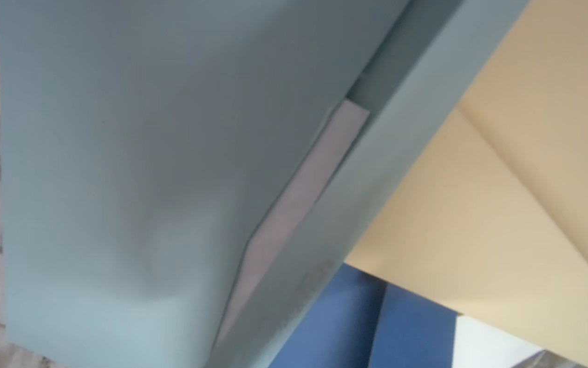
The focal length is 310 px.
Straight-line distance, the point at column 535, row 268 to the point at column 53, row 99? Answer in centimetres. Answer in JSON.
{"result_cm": 15.4}
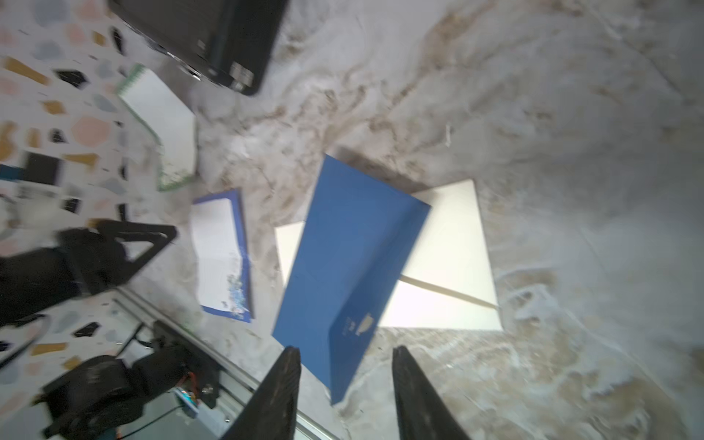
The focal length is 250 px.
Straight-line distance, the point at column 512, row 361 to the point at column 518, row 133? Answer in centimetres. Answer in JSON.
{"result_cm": 15.8}
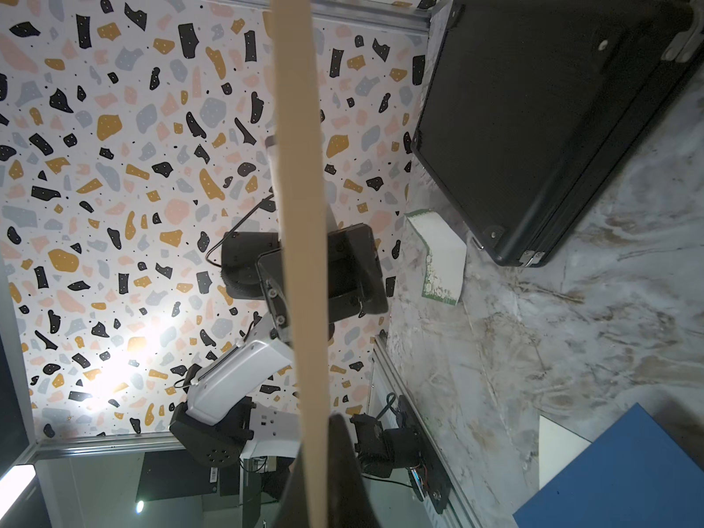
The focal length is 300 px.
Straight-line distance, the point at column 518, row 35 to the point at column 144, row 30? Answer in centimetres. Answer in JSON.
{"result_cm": 66.8}
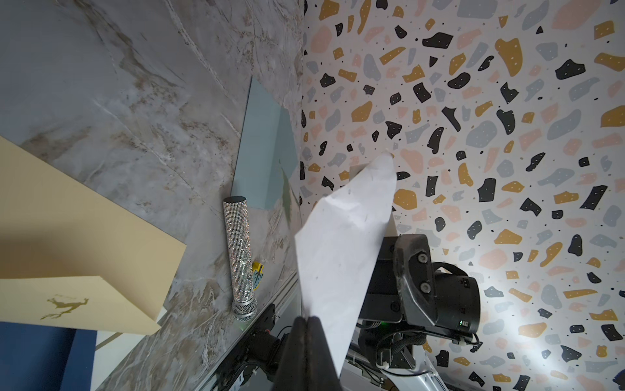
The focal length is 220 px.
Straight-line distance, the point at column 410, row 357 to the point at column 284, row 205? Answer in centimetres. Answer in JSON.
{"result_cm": 39.4}
